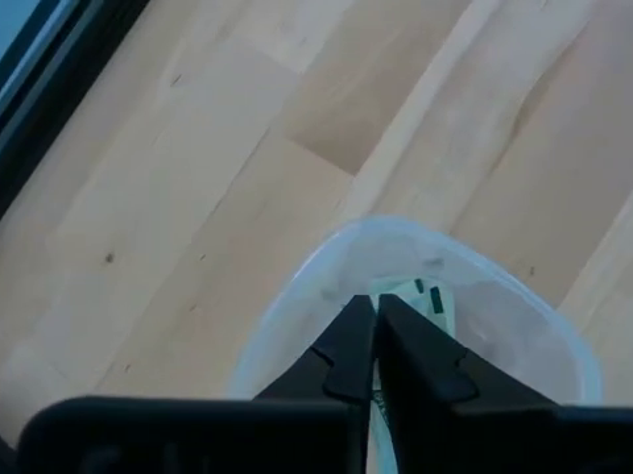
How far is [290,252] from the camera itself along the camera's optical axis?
0.181 m

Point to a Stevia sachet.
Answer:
(430,296)

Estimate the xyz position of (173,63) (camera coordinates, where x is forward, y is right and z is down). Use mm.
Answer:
(210, -70, -85)

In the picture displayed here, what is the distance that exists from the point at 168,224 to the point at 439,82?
13.5cm

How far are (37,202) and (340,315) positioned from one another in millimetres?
191

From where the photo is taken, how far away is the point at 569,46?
0.172 meters

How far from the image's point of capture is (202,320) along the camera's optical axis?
7.23 inches

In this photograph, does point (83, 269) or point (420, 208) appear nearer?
point (420, 208)

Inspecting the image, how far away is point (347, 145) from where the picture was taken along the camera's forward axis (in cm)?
18.4

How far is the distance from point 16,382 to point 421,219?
0.198 metres

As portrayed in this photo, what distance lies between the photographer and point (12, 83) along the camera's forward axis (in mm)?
206

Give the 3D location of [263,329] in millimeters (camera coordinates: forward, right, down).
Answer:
(177, -22, 39)

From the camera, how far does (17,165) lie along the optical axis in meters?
0.209

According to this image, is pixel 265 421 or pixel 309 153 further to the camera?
pixel 309 153

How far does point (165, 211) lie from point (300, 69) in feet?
0.294

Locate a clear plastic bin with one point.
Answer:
[516, 331]

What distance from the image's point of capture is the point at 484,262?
0.539ft

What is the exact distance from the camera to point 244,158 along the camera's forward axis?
0.193 meters
